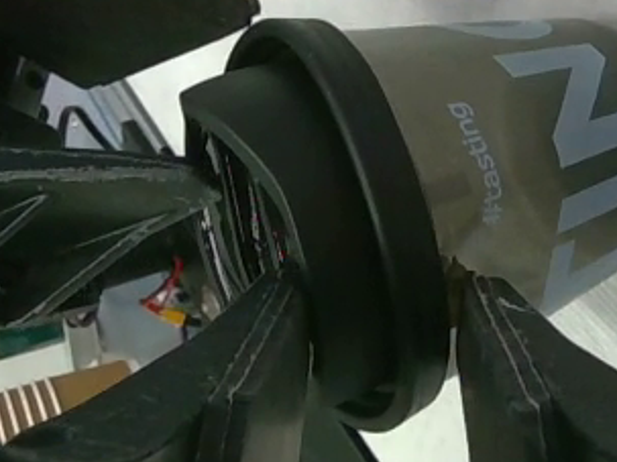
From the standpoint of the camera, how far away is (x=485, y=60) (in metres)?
0.159

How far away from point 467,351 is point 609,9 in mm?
113

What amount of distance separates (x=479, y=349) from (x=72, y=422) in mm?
60

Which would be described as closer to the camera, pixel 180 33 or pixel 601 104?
pixel 601 104

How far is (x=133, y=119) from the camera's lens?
64.4 cm

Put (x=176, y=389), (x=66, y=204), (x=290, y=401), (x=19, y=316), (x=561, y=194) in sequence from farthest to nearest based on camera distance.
(x=19, y=316)
(x=66, y=204)
(x=561, y=194)
(x=290, y=401)
(x=176, y=389)

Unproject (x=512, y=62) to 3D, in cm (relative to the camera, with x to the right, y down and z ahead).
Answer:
(4.3, -3.5, 16.3)

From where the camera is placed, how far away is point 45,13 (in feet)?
0.679

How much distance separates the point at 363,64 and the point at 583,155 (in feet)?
0.178

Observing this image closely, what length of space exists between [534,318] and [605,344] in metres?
0.134

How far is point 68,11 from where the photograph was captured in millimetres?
205

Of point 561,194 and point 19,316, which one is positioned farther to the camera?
point 19,316

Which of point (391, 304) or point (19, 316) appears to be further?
point (19, 316)

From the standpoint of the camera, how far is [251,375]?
0.098 m

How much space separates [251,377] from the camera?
0.097m

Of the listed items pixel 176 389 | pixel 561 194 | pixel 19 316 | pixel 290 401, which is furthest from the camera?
pixel 19 316

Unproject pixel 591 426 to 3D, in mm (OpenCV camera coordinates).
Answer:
(27, 19, 76)

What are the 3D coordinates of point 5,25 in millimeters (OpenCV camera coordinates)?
(-79, -54, 214)

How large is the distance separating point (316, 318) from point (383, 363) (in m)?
0.015

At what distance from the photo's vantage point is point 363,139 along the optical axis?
0.438ft

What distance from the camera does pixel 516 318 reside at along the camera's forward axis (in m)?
0.117

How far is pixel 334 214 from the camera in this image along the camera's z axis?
0.135m

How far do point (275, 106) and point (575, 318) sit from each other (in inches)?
5.67
